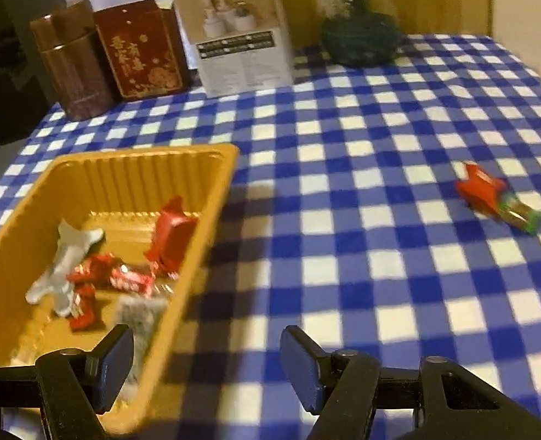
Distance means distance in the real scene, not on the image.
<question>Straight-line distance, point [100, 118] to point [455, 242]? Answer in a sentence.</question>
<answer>The estimated distance from point [455, 242] to point [100, 118] is 55 cm.</answer>
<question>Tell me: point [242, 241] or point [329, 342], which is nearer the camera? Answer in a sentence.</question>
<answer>Looking at point [242, 241] and point [329, 342], what sits nearer the lens is point [329, 342].</answer>
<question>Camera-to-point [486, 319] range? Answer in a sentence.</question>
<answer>Relative to the camera, point [486, 319] sits at a depth of 27 cm.</answer>
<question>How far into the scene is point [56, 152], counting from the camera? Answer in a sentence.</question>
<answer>The camera is separated from point [56, 152] by 56 cm.</answer>
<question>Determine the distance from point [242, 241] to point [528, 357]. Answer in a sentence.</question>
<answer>The 3D distance between point [242, 241] and point [528, 357] comes to 26 cm.</answer>
